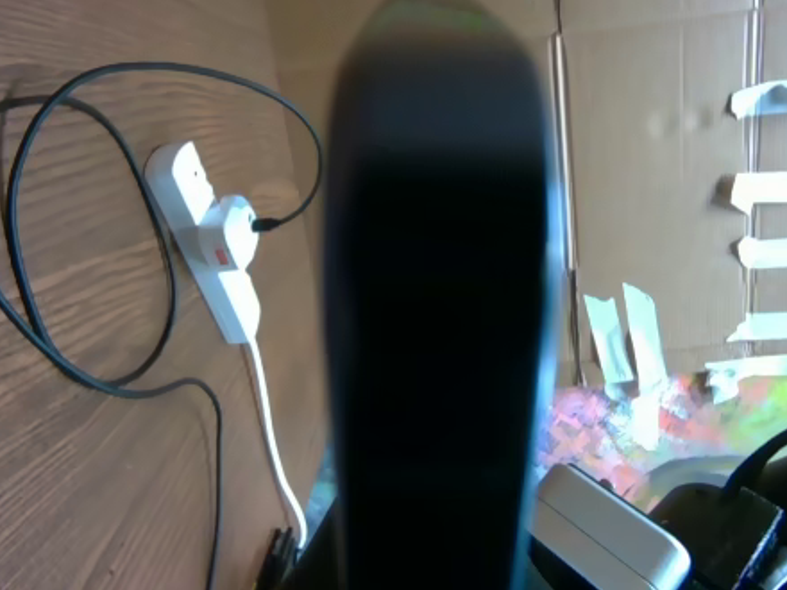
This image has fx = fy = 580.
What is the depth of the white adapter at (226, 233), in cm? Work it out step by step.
Real size ≈ 6.5 cm
Edges: (182, 255), (251, 221)
Apparent size = sqrt((251 - 182)^2 + (255 - 221)^2) = 77 px
Depth = focal length * real size / apparent size = 580 * 6.5 / 77 = 49.0 cm
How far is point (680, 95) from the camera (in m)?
0.918
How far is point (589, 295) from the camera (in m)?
1.024
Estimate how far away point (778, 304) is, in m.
1.026
